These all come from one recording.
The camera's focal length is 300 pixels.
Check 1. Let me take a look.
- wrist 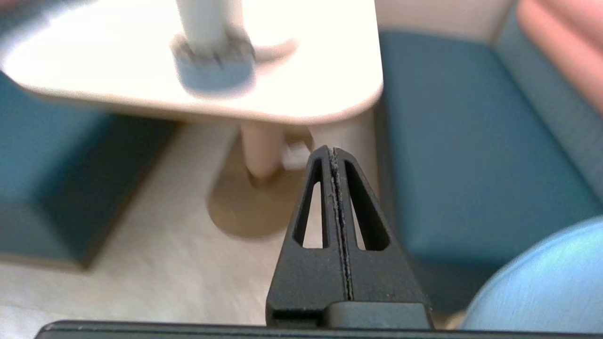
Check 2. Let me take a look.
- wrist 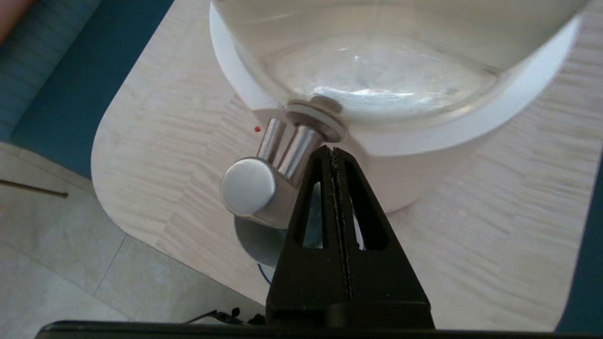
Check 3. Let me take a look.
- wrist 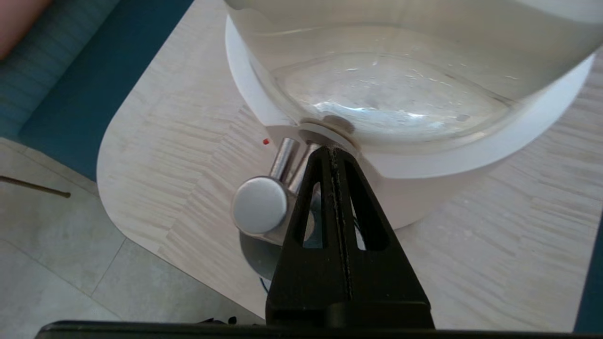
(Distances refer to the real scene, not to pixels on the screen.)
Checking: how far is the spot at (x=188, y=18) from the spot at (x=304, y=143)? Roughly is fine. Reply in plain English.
The estimated distance from the spot at (x=304, y=143) to the spot at (x=188, y=18) is 488mm.
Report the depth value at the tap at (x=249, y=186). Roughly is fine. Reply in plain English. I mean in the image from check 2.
The range from the camera to the tap at (x=249, y=186) is 120mm.
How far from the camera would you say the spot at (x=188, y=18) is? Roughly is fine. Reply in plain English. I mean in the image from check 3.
Measured from the camera, the spot at (x=188, y=18) is 510mm away.
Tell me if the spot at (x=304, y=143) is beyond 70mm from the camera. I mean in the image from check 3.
Yes
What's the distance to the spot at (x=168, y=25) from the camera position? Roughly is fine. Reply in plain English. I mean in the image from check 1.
From the look of it, the spot at (x=168, y=25) is 616mm from the camera.
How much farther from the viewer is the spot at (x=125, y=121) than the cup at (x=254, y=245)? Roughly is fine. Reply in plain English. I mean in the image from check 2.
Seen from the camera, the spot at (x=125, y=121) lies further off than the cup at (x=254, y=245) by about 239mm.
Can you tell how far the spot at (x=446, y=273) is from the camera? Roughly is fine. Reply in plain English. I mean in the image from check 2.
Seen from the camera, the spot at (x=446, y=273) lies at a depth of 339mm.
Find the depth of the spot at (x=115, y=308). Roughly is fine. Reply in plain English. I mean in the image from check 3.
The z-distance from the camera to the spot at (x=115, y=308) is 1133mm.
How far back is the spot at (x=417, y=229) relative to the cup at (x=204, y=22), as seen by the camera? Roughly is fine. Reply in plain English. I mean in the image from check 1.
From the camera, the spot at (x=417, y=229) is more distant than the cup at (x=204, y=22) by 257mm.
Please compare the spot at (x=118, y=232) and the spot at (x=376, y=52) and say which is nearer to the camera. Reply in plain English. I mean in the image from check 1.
Out of the spot at (x=118, y=232) and the spot at (x=376, y=52), closest to the camera is the spot at (x=376, y=52).
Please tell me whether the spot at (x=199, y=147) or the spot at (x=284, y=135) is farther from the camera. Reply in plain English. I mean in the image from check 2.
Of the spot at (x=199, y=147) and the spot at (x=284, y=135), the camera is farther from the spot at (x=199, y=147).
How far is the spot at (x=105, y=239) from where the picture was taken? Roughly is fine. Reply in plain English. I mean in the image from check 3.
Relative to the camera, the spot at (x=105, y=239) sits at a depth of 1224mm.
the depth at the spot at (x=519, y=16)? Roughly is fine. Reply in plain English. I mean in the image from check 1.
From where the picture was taken, the spot at (x=519, y=16) is about 1082mm away.
